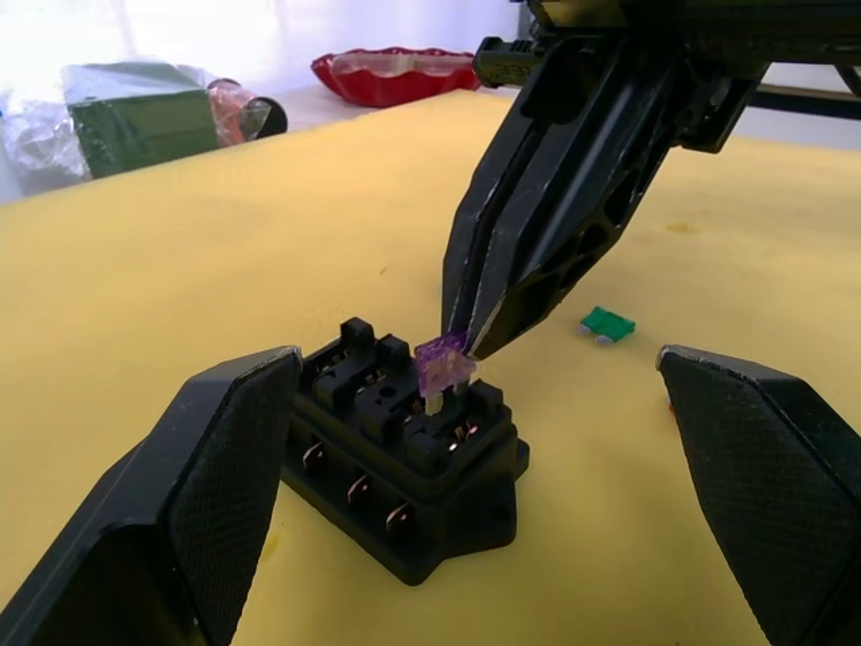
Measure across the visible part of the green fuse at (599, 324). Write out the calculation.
Physical size ≈ 1.8 cm
Endpoints: (584, 317), (626, 336)
Size in the image = √((626 − 584)² + (336 − 317)²) = 46 px
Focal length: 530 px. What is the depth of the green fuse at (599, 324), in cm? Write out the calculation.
Depth = focal length × physical size / size in the image = 530 × 1.8 / 46 = 20.7 cm
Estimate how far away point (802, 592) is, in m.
0.06
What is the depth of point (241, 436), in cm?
7.4
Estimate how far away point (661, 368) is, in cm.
10.1
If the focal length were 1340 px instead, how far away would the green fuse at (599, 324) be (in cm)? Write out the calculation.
Depth = focal length × physical size / size in the image = 1340 × 1.8 / 46 = 52.4 cm
